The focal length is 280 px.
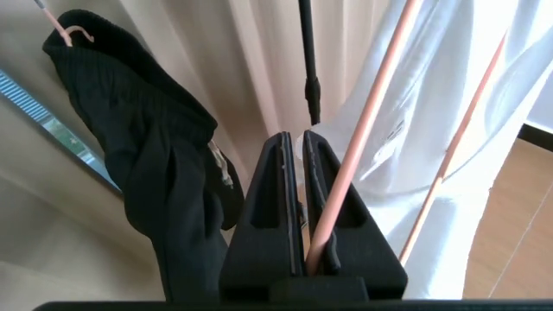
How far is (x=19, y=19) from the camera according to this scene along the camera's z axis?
0.375m

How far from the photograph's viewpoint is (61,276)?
2.110 feet

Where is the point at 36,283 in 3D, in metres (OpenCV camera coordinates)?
(-0.513, 0.280, 0.602)

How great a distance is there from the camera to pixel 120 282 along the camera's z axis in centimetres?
78.3

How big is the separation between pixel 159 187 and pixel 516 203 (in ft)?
4.861

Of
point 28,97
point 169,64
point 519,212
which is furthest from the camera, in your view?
point 519,212

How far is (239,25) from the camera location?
62.1cm

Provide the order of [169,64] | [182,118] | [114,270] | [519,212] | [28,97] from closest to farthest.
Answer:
[182,118]
[28,97]
[169,64]
[114,270]
[519,212]

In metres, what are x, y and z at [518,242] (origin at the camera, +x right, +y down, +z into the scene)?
(0.954, 0.345, 1.090)

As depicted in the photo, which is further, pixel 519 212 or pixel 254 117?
pixel 519 212

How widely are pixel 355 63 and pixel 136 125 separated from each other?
0.977m

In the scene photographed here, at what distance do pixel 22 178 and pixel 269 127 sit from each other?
1.970 ft

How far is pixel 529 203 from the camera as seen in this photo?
1175 mm

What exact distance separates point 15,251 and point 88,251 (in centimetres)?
15.2

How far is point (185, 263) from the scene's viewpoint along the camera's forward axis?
237 mm

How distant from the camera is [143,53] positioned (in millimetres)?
397

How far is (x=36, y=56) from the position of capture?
399 millimetres

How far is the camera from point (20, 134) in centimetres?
45.2

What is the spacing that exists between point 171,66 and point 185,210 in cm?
44.9

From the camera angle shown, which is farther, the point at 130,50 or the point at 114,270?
the point at 114,270

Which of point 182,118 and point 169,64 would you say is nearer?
point 182,118

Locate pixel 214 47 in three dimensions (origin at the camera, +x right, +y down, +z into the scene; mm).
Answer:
(-139, -249, 653)

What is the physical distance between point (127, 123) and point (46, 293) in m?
0.647
